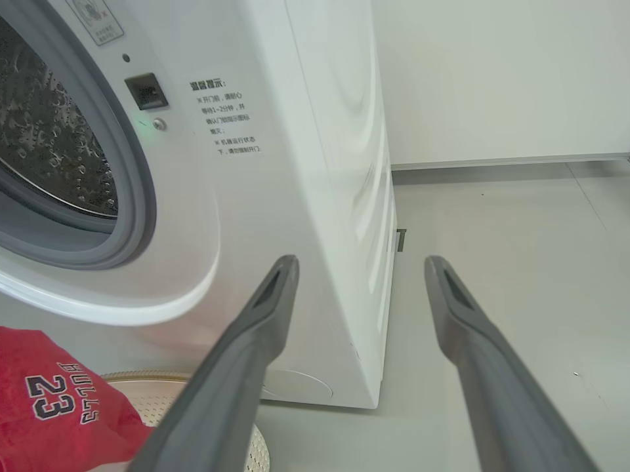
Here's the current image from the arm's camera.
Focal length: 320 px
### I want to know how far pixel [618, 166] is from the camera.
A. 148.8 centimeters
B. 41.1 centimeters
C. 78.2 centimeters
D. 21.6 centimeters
C

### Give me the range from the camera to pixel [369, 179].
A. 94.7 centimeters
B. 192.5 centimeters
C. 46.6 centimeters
C

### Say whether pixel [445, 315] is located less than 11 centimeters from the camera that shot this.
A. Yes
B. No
A

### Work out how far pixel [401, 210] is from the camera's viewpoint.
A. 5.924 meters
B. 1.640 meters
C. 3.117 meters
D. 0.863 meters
D

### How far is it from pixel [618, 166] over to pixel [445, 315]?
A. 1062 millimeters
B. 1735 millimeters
A

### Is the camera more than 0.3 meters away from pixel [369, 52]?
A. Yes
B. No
A

